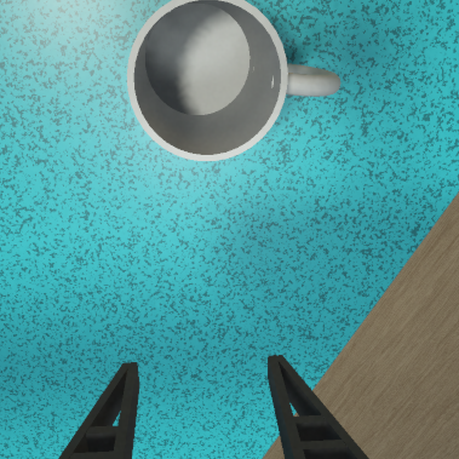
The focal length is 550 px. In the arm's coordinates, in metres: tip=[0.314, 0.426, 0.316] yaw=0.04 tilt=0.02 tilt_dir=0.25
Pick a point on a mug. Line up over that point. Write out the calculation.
Mug: at (213, 76)
Spot straight below the gripper: (184, 146)
Gap right in the image ≈ 0.022 m
Gap up in the image ≈ 0.043 m
Image right, in the arm's axes = (cos(yaw), sin(yaw)) = (cos(0.04), sin(0.04)) = (0.999, 0.040)
Image up, in the arm's axes = (-sin(yaw), cos(yaw)) = (-0.040, 0.999)
Move = gap right × image right + gap up × image up = 0.022 × (0.999, 0.040) + 0.043 × (-0.040, 0.999) = (0.020, 0.044) m
Target = tip + move = (0.314, 0.426) + (0.020, 0.044) = (0.334, 0.470) m
Length of the move = √(0.020² + 0.044²) = 0.048 m
Lined up before the move (within 0.02 m)? 0.048 ≥ 0.02, so no
